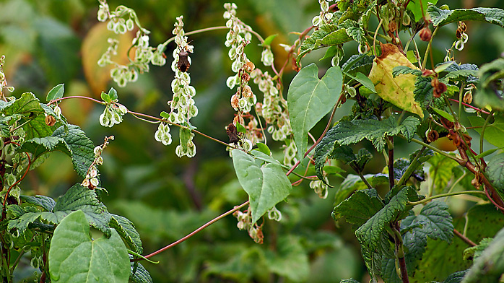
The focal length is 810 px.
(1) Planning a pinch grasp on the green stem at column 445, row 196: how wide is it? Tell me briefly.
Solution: I'd say 2 mm.
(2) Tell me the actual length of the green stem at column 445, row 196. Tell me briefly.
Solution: 46 mm, roughly.
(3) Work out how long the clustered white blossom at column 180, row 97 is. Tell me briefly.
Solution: Probably 86 mm.
